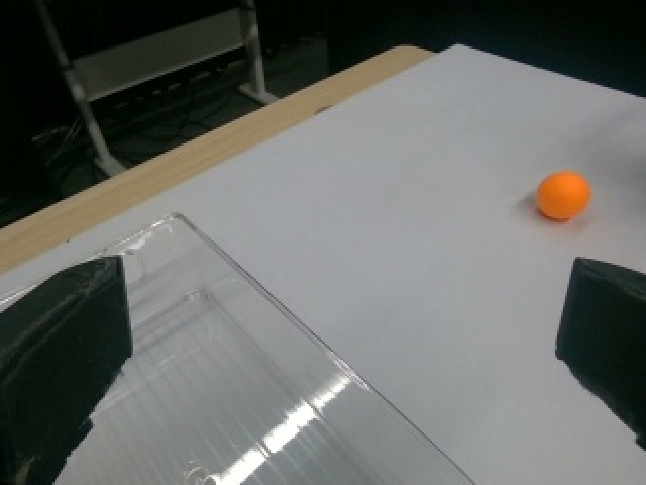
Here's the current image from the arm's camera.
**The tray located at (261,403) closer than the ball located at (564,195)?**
Yes.

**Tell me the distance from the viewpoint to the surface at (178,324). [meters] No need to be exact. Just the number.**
0.32

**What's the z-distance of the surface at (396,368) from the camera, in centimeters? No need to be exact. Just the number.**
29

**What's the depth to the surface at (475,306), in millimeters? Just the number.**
329

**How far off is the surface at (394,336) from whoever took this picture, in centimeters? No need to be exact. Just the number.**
31

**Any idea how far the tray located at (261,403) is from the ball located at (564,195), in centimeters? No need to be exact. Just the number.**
29

